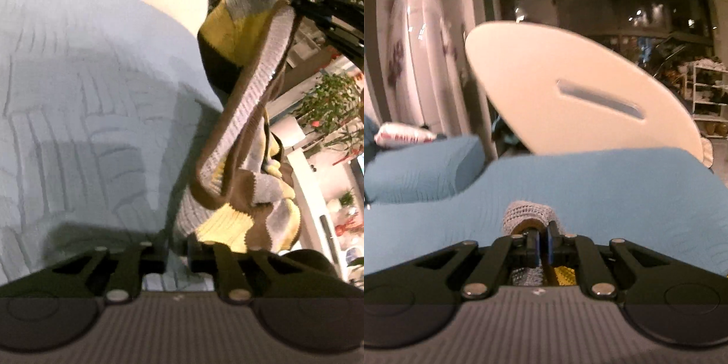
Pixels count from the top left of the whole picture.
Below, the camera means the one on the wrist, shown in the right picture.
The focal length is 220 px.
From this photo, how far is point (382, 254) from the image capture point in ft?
0.882

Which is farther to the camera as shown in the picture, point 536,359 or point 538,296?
point 538,296

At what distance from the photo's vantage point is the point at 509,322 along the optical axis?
45 millimetres

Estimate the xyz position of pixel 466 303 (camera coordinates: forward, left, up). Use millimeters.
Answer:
(50, 22, -34)

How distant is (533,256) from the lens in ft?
0.304

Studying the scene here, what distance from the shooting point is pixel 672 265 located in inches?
2.50

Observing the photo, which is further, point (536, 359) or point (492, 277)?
point (492, 277)

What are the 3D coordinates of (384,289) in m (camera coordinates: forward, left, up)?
(0.046, 0.049, -0.033)

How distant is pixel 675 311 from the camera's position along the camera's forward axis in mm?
43

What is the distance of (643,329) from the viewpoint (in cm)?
3.9

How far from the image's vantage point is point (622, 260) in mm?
76

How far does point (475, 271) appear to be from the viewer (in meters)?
0.066

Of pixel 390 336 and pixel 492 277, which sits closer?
pixel 390 336

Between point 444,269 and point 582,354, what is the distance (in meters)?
0.052

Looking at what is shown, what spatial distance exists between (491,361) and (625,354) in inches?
1.11

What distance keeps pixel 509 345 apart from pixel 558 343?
11 millimetres
